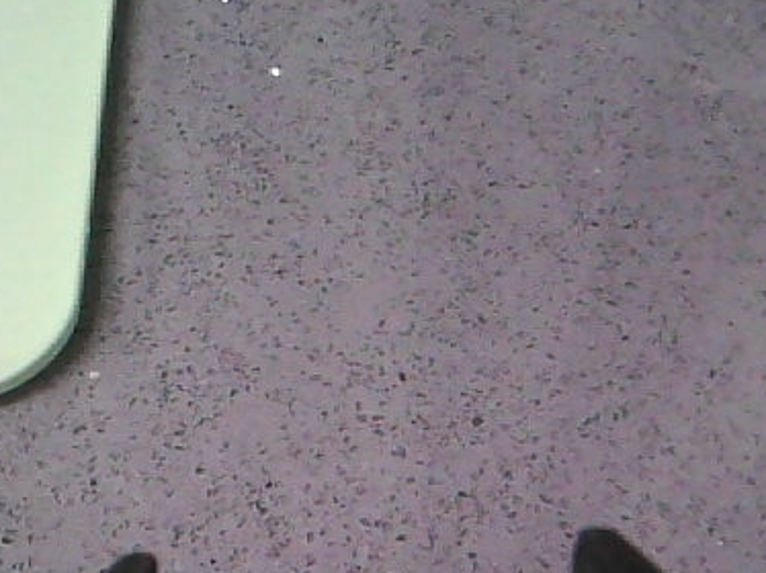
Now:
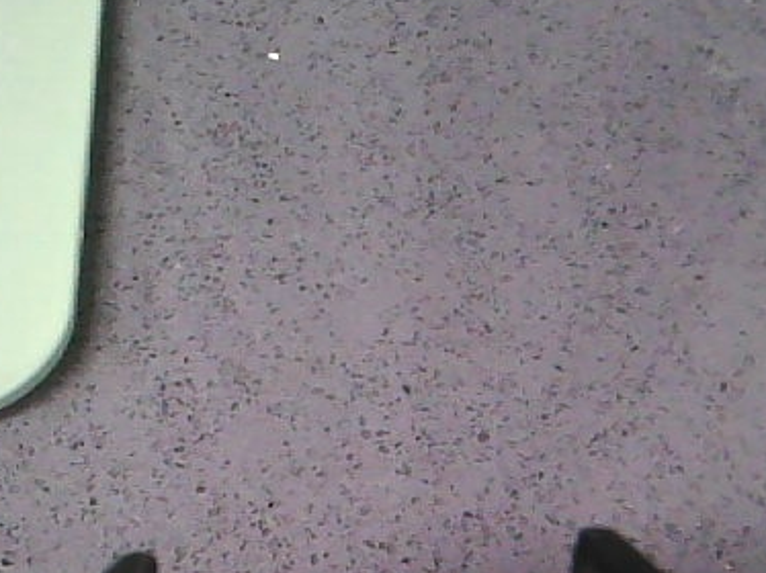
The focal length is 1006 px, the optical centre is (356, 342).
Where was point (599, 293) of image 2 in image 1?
[589, 287]
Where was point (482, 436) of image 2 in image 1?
[476, 420]
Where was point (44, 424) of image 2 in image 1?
[47, 410]
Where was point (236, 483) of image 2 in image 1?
[234, 465]
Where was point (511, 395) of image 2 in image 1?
[504, 382]
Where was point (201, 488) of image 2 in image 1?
[200, 469]
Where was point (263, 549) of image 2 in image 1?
[260, 527]
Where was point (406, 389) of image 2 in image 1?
[402, 376]
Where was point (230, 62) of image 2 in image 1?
[233, 77]
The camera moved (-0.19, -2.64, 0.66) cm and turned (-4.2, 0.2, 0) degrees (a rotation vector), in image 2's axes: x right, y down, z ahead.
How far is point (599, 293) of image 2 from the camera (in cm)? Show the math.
In image 1: (589, 287)
Lens distortion: small
Without the rotation = (589, 287) rotated by (4.2, -0.2, 0) degrees = (587, 213)
Parallax in y = 213 - 293 = -80 px
Pixels from centre = 213 - 342 = -129 px
Depth = (focal length · move down - pixels from centre · move ahead) / parallax = (1006 · (-2.64) - (-129) · 0.66) / (-80) = (-2655.84 - (-85.14)) / (-80) = -2570.7 / (-80) = 32.1 cm
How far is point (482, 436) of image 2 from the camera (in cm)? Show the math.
In image 1: (476, 420)
Lens distortion: small
Without the rotation = (476, 420) rotated by (4.2, -0.2, 0) degrees = (472, 346)
Parallax in y = 346 - 436 = -90 px
Pixels from centre = 346 - 342 = 4 px
Depth = (focal length · move down - pixels from centre · move ahead) / parallax = (1006 · (-2.64) - 4 · 0.66) / (-90) = (-2655.84 - 2.64) / (-90) = -2658.48 / (-90) = 29.5 cm
